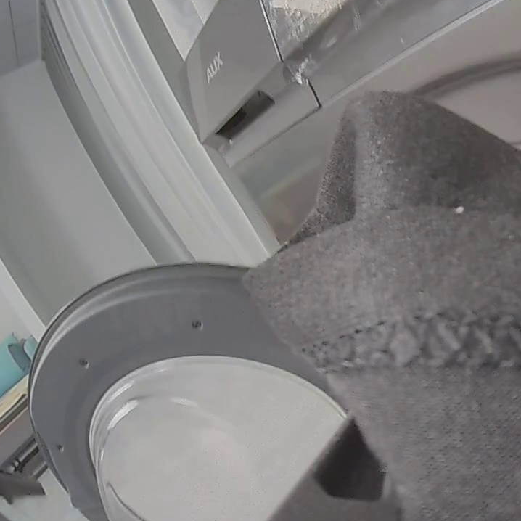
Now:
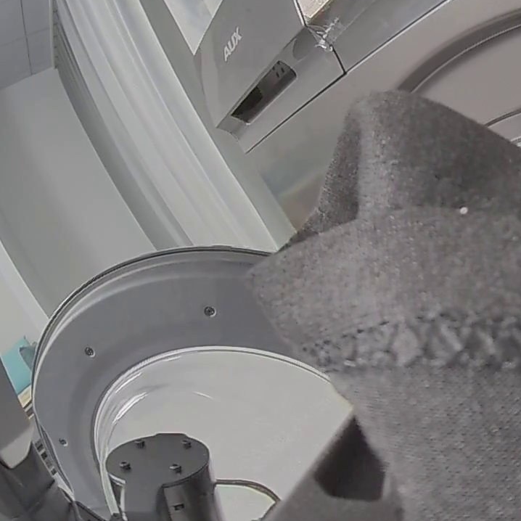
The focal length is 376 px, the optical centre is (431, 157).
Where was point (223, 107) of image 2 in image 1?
[209, 124]
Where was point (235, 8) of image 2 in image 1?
[218, 33]
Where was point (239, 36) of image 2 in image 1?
[220, 61]
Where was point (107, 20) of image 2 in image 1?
[97, 19]
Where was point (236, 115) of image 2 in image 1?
[221, 134]
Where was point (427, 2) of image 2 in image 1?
[395, 48]
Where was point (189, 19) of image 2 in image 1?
[179, 22]
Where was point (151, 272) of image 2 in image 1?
[146, 286]
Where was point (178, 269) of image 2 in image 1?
[166, 285]
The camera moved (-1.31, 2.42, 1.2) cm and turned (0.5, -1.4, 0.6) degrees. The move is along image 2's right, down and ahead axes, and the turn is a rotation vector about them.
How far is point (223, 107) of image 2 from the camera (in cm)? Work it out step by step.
Match in image 1: (209, 124)
Lens distortion: too large to triangulate
Depth by eye: about 34.1 cm
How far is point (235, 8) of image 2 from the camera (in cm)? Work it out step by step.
Match in image 1: (218, 33)
Lens distortion: too large to triangulate
Depth by eye: about 28.3 cm
